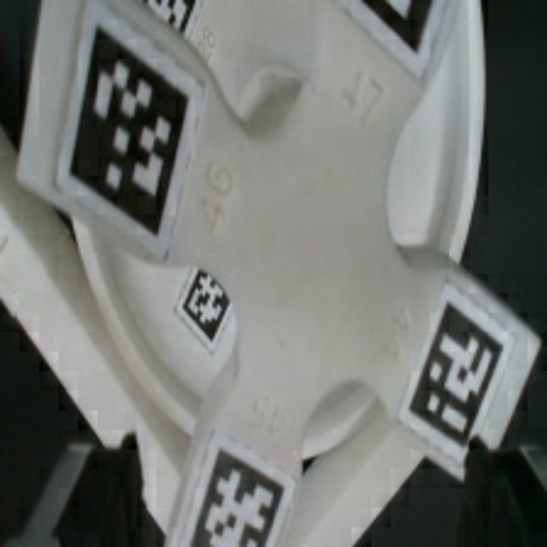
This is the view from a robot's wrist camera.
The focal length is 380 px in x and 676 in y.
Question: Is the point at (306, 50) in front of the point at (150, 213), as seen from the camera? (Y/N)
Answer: N

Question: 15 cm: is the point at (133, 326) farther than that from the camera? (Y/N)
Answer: Y

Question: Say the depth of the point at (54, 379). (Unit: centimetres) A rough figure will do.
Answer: 22

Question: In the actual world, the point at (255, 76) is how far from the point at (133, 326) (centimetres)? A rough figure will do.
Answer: 10

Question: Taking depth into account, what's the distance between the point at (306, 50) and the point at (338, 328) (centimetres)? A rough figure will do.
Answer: 11

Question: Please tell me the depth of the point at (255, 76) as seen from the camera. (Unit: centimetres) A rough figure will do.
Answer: 19

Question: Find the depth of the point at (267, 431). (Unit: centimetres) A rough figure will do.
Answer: 11

